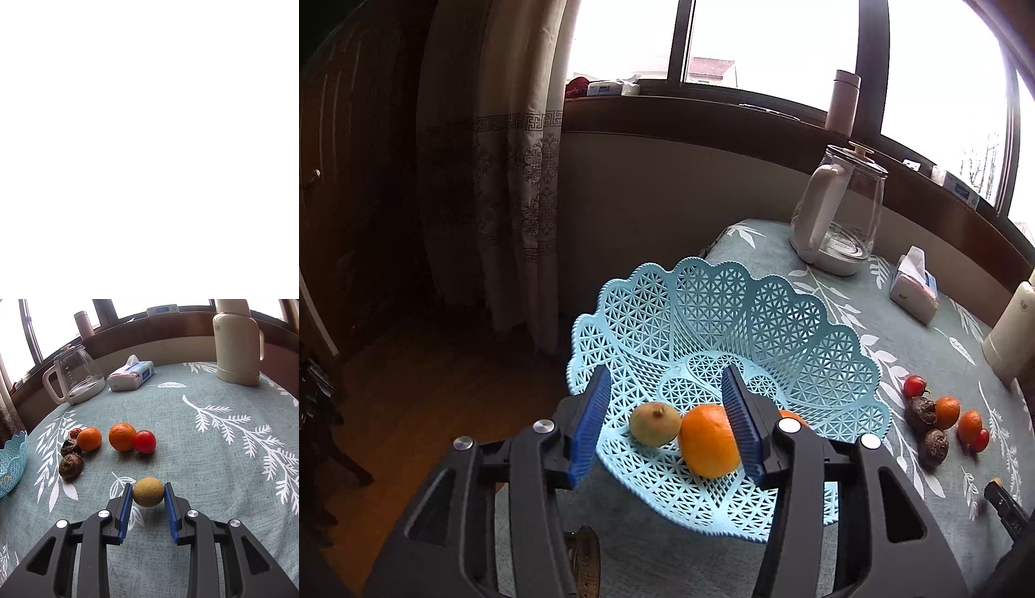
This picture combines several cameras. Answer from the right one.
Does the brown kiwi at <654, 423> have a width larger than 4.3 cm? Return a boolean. false
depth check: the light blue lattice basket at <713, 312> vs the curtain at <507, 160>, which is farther the curtain
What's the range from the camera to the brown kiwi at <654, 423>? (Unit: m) ~0.137 m
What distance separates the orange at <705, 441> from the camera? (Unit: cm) ~13.3 cm
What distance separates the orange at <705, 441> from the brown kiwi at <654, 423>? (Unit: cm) ~2.8 cm
